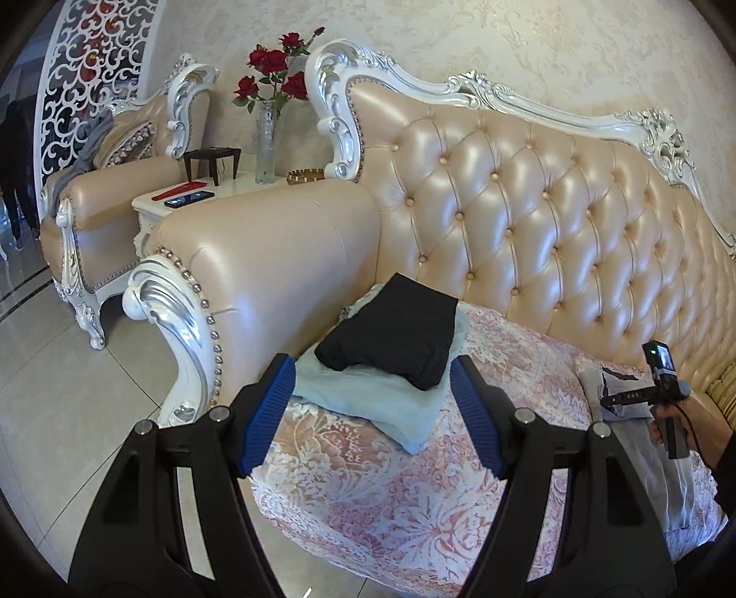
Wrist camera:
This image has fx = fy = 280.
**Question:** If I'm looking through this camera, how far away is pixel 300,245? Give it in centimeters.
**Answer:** 41.2cm

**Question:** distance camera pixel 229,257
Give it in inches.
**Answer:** 12.0in

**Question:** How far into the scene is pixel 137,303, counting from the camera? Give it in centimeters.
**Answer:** 26.3cm

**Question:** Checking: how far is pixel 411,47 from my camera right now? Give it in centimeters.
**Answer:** 73.3cm

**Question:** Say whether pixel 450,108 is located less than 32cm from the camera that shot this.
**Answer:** nope

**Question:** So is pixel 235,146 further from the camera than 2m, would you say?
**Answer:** nope

